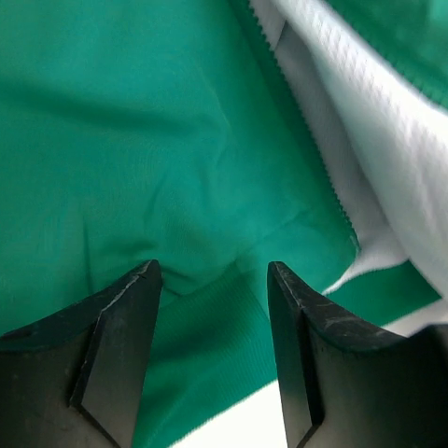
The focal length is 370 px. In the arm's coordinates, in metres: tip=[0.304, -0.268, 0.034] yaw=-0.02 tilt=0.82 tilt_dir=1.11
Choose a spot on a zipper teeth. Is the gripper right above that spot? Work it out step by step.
Zipper teeth: at (307, 131)
Spot straight below the gripper: (207, 265)
Offset right in the picture ~ 0.049 m
Offset up in the picture ~ 0.057 m
Picture right, in the arm's axes = (cos(yaw), sin(yaw)) = (cos(-0.02), sin(-0.02)) = (1.000, -0.020)
Picture up, in the arm's axes = (-sin(yaw), cos(yaw)) = (0.020, 1.000)
Move = offset right * picture right + offset up * picture up = 0.049 * (1.000, -0.020) + 0.057 * (0.020, 1.000) = (0.050, 0.056) m
New position = tip + move = (0.304, -0.268) + (0.050, 0.056) = (0.354, -0.212) m
Distance to move = sqrt(0.050**2 + 0.056**2) = 0.075 m
Lined up (within 0.02 m)? 0.075 >= 0.02, so no
